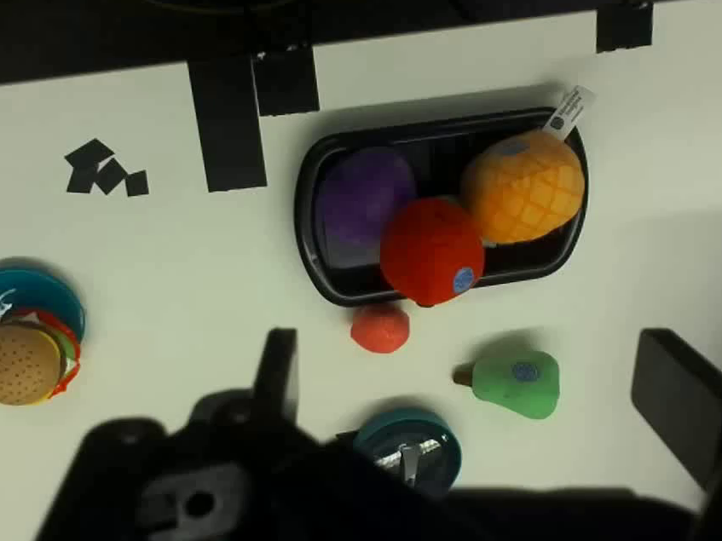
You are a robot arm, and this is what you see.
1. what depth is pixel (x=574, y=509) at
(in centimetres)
9.4 centimetres
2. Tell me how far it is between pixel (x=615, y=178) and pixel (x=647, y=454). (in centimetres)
33.6 centimetres
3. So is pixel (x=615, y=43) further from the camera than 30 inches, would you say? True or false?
False
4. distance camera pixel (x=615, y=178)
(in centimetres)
58.0 centimetres
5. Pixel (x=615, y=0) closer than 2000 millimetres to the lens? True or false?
True
